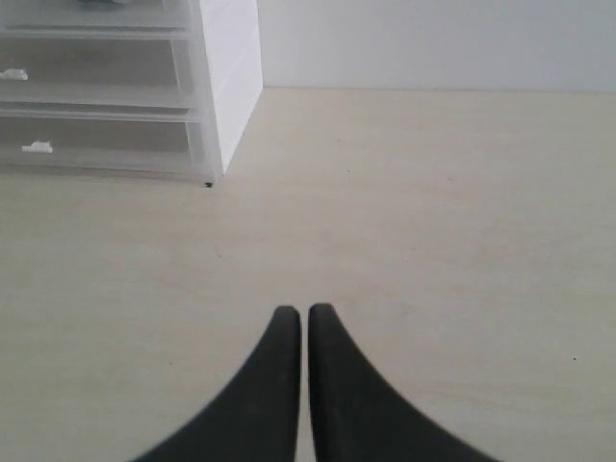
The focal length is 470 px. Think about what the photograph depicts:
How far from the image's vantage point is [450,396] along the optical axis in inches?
11.26

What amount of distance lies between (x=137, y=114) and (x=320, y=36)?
0.29 m

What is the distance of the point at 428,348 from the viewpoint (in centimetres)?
31.3

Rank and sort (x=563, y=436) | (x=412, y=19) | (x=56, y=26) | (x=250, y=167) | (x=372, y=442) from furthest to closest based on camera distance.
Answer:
(x=412, y=19)
(x=250, y=167)
(x=56, y=26)
(x=563, y=436)
(x=372, y=442)

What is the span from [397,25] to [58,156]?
42.6 centimetres

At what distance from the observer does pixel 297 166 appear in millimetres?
502

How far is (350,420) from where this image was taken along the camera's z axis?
7.0cm

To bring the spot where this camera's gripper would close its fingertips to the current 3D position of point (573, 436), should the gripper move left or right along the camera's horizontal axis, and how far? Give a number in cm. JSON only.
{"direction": "right", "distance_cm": 14.8}

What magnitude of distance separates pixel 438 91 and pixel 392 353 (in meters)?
0.45

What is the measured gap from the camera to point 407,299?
0.35 m

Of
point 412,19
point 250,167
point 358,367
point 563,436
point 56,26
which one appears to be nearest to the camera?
point 358,367

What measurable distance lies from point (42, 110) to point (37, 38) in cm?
6.8

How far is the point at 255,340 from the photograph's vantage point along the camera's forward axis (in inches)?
12.62

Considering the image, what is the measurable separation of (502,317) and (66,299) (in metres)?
0.32

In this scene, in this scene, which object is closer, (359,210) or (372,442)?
(372,442)

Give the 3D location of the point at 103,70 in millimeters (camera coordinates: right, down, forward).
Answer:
(-178, -124, 420)

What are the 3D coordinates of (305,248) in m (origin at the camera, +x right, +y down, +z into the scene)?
(0.000, 0.031, 0.395)

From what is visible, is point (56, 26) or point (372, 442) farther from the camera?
point (56, 26)

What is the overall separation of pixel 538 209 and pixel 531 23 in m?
0.28

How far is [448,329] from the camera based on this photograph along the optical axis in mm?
325

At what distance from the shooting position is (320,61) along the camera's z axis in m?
0.65

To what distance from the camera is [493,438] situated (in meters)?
0.27

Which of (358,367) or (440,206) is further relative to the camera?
(440,206)

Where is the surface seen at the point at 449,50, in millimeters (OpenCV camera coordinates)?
(186, -209, 617)

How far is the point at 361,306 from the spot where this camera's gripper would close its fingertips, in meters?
0.23

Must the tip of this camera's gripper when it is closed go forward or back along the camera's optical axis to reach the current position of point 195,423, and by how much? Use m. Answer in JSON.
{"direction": "back", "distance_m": 0.050}

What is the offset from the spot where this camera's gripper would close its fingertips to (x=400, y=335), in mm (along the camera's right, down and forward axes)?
(65, 52, 202)
